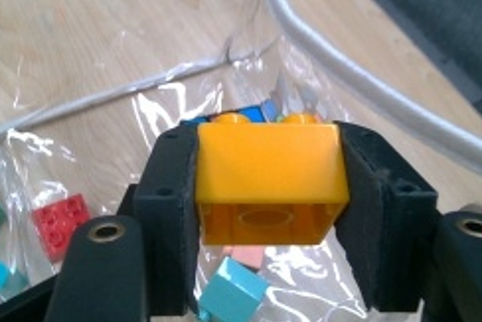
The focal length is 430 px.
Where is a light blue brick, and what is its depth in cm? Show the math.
Pixel: (232, 297)
Edges: (215, 321), (248, 271)
Span in the image = √((248 - 215)² + (321 - 271)²) = 60 px
True span ≈ 3.4 cm
Distance from the camera = focal length × true span / span in the image = 430 × 3.4 / 60 = 24.4 cm
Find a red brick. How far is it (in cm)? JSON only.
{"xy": [60, 222], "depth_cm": 26.7}
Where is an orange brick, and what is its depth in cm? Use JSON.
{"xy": [269, 178], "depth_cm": 9.1}
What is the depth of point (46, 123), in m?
0.32
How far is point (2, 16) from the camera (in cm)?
36.9
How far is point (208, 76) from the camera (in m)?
0.37
